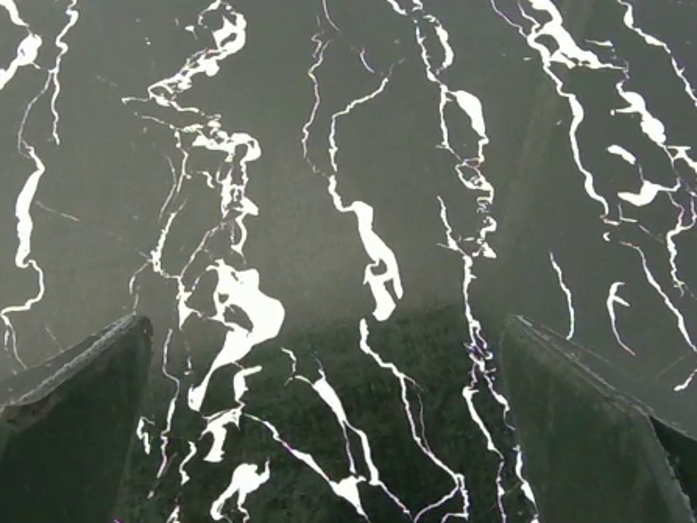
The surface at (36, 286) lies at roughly 0.239 m from the camera.
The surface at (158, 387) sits 0.218 m from the camera.
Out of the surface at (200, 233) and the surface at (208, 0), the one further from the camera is the surface at (208, 0).
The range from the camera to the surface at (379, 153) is 0.261 m.
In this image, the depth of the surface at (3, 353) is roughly 0.227 m.
